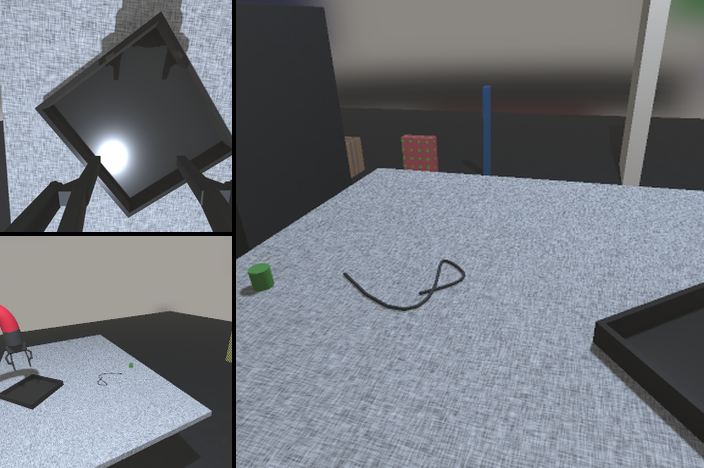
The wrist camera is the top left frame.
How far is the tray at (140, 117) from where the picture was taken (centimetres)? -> Roughly 27.7 centimetres.
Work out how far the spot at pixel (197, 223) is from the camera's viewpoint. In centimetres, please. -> Somewhere near 31.6 centimetres.
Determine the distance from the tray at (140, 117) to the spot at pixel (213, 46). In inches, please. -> Estimated: 6.3 inches.
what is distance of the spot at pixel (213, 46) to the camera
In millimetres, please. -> About 253 millimetres.
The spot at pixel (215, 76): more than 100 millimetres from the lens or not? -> yes
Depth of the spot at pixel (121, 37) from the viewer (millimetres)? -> 258 millimetres or so.
